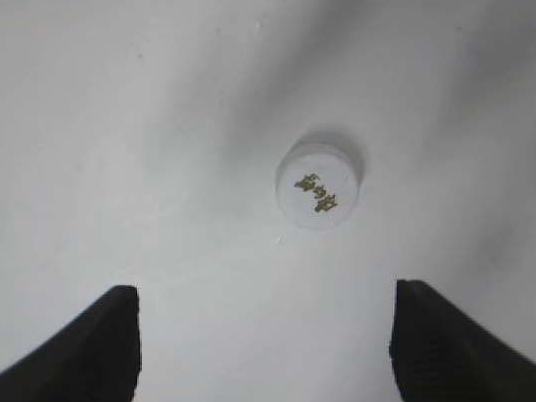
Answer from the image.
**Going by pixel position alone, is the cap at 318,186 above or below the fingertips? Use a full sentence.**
The cap at 318,186 appears above the fingertips in the image.

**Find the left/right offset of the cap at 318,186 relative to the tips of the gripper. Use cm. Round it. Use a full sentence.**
The sideways correction needed to align the end effector with the cap at 318,186 is 2 centimetres to the right.

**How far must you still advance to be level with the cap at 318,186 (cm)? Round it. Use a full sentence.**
In the gripper's forward direction, the gap from the tips to the cap at 318,186 measures 5 centimetres.

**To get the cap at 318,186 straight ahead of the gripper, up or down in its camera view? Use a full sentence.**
From the wrist cam's viewpoint, getting the tool on the cap at 318,186 means going up.

